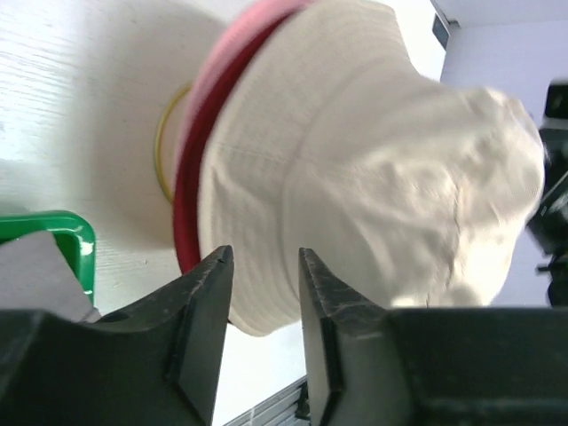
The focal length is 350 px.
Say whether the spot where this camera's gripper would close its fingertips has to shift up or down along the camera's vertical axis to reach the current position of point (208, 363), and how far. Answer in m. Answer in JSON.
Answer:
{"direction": "down", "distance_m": 0.027}

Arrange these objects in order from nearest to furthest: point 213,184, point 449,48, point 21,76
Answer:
1. point 213,184
2. point 21,76
3. point 449,48

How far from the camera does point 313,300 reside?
0.297 ft

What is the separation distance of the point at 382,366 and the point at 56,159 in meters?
0.27

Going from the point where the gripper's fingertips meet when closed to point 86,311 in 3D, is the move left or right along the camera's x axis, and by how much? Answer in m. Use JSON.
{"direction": "left", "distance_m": 0.092}

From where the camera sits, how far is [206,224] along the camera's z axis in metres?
0.20

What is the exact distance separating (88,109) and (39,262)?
135 millimetres

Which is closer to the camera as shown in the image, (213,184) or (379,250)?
(379,250)

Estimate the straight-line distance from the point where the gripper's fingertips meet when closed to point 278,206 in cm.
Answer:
4.6

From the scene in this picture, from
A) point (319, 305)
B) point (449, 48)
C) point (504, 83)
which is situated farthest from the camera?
point (449, 48)

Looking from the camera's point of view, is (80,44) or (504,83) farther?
(504,83)

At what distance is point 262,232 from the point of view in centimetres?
19.7

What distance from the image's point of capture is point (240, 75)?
0.643 ft

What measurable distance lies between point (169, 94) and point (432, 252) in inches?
9.56

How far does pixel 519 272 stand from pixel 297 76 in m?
0.77

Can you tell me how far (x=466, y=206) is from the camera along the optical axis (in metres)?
0.17

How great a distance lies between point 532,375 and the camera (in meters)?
0.03

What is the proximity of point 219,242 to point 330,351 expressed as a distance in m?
0.15

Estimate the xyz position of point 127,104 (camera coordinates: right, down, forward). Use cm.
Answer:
(-11.7, -8.8, 27.0)

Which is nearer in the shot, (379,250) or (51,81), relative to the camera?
(379,250)

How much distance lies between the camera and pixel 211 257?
0.421ft

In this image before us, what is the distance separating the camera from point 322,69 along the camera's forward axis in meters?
0.19

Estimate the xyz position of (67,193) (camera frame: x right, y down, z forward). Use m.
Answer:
(-0.153, -0.016, 0.253)

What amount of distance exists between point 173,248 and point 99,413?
0.967 ft

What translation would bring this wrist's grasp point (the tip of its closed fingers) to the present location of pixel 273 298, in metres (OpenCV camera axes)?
(0.003, 0.035, 0.072)

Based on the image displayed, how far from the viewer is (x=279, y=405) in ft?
1.85

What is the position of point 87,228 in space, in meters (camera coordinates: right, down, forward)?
(-0.114, 0.007, 0.208)
